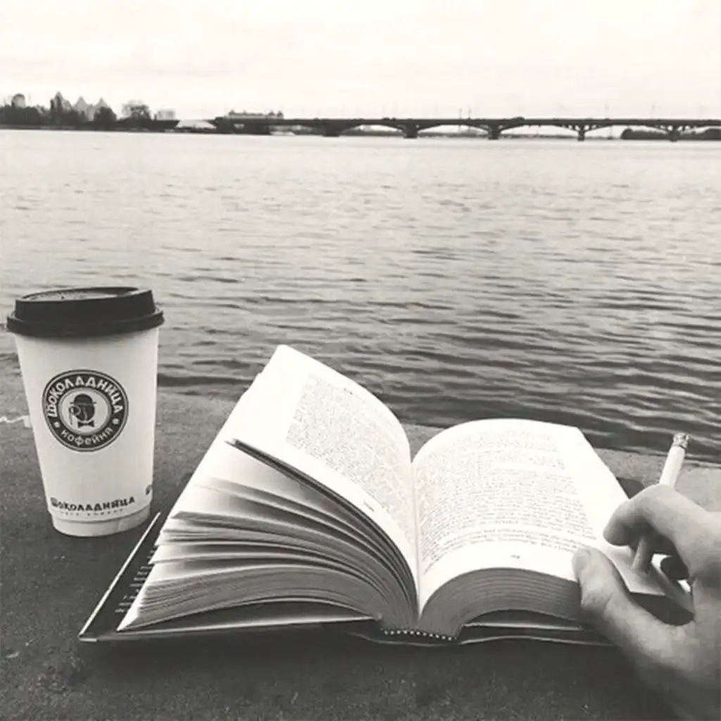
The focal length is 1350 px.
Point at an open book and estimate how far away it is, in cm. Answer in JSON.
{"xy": [379, 523], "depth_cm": 64.6}
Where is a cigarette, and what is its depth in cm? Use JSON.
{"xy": [665, 481], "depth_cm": 68.5}
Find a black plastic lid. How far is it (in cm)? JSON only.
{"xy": [84, 312], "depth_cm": 71.9}
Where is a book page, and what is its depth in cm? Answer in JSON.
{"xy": [510, 502], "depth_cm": 71.8}
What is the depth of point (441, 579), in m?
0.653
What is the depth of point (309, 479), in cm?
64.2
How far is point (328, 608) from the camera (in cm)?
66.1
